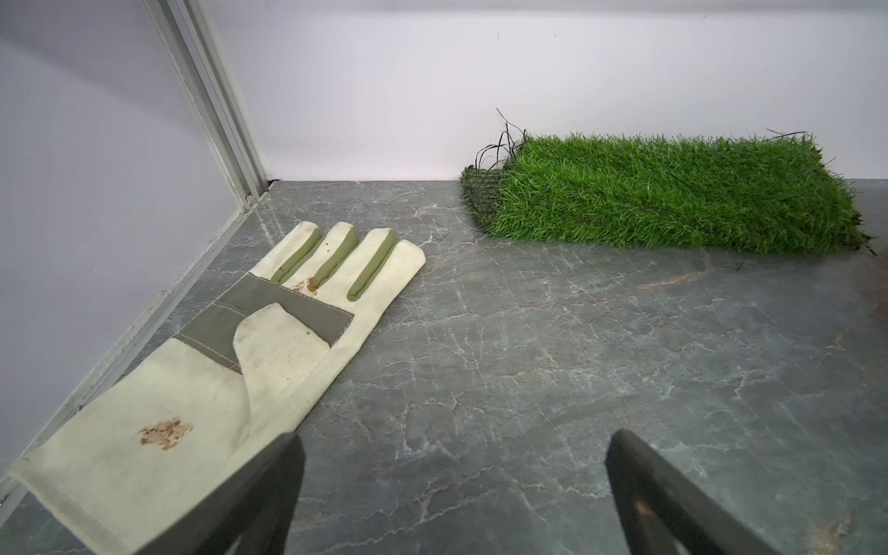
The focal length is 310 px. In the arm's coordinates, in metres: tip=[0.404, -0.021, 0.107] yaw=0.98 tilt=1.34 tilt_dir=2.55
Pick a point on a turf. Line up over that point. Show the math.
Turf: at (754, 195)
Spot straight below the gripper: (448, 536)
Error right in the picture ≈ 0.309 m
Error up in the picture ≈ 0.246 m
Picture right, in the arm's axes = (cos(yaw), sin(yaw)) = (cos(0.98), sin(0.98)) = (0.557, 0.830)
Picture up, in the arm's axes = (-sin(yaw), cos(yaw)) = (-0.830, 0.557)
Move = error right * picture right + error up * picture up = 0.309 * (0.557, 0.830) + 0.246 * (-0.830, 0.557) = (-0.032, 0.393) m
New position = tip + move = (0.404, -0.021) + (-0.032, 0.393) = (0.372, 0.372) m
Distance to move = sqrt((-0.032)^2 + 0.393^2) = 0.394 m
Lined up before moving (within 0.02 m)? 0.394 >= 0.02, so no
